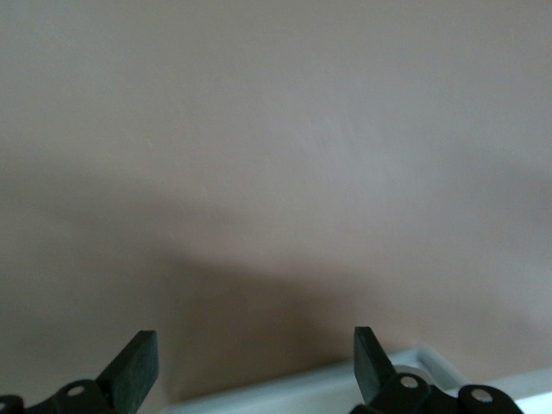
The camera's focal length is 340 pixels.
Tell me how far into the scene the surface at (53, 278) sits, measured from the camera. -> around 30.5cm
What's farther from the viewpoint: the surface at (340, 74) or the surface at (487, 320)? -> the surface at (487, 320)
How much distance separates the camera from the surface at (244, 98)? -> around 29.8cm
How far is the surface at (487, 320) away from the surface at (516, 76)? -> around 25.3cm
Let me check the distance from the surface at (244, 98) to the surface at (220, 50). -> around 4.5cm
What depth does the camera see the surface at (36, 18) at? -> around 27.1cm
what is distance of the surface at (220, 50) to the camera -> around 29.0cm
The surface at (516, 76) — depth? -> around 32.2cm
